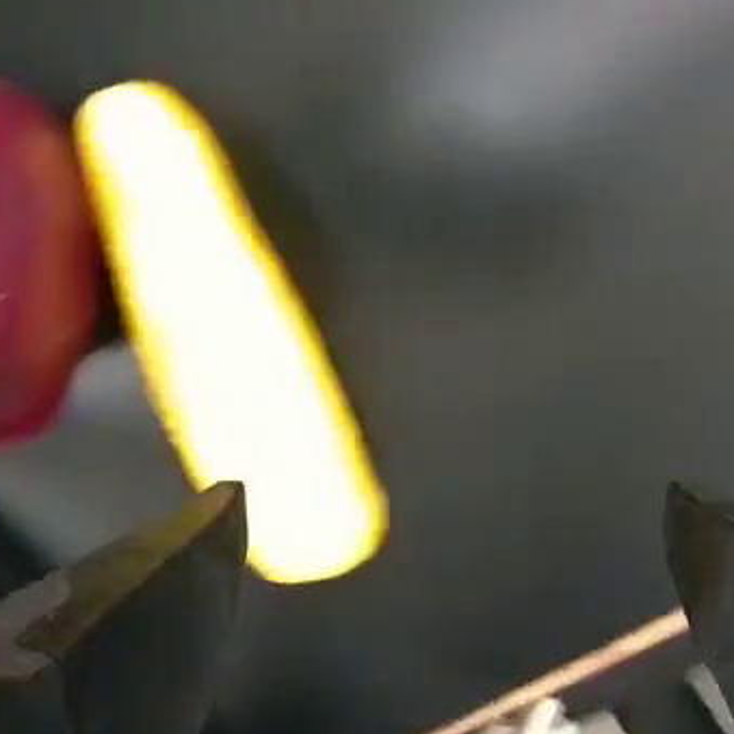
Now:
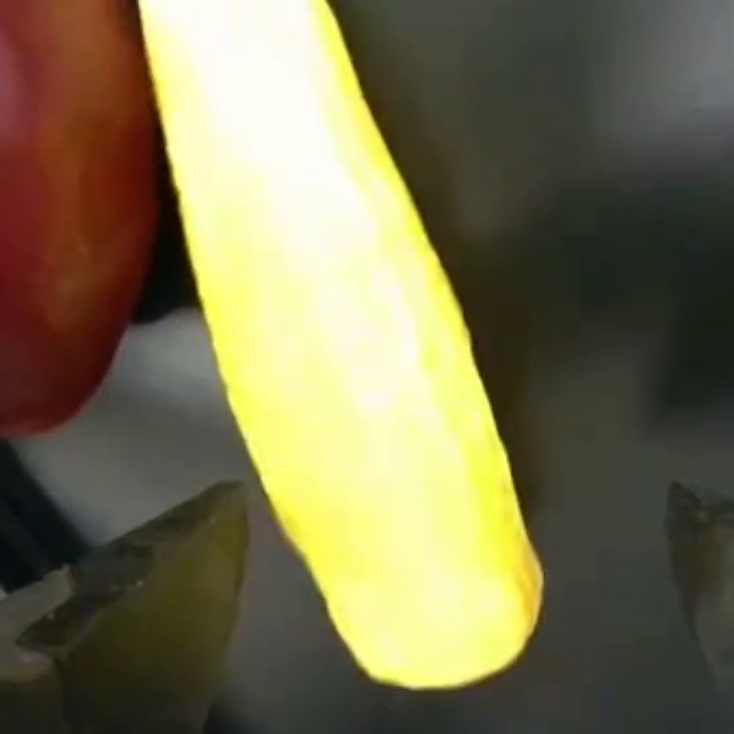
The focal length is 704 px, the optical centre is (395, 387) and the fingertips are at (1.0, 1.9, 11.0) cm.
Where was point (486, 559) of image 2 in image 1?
[348, 493]
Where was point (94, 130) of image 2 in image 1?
[62, 236]
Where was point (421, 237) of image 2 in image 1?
[291, 289]
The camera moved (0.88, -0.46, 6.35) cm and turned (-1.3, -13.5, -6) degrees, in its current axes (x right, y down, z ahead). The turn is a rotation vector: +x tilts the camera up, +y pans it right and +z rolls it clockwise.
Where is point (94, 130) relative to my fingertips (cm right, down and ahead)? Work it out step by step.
Same point in image 1: (62, 236)
Lens distortion: small
With the camera's turn undone = (62, 236) rotated by (1.3, 13.5, 6) degrees = (263, 208)
Disparity in x = 263 − 94 = 169 px
Pixels from centre = 263 − 395 = -132 px
Depth = (focal length × move right − pixels from centre × move ahead) / disparity = (704 × 0.88 − (-132) × 6.35) / 169 = (619.52 − (-838.2)) / 169 = 1457.72 / 169 = 8.6 cm
Right of the camera = (x − centre x) × depth / focal length = (94 − 395) × 8.6 / 704 = -3.7 cm
Down from the camera = (y − centre y) × depth / focal length = (130 − 387) × 8.6 / 704 = -3.1 cm
From the fingertips = (right, down, depth) − fingertips = (-3.7, -3.1, 8.6) − (1.0, 1.9, 11.0) = (-4.7, -5.0, -2.4) cm
Is that point where the fingertips would close? no
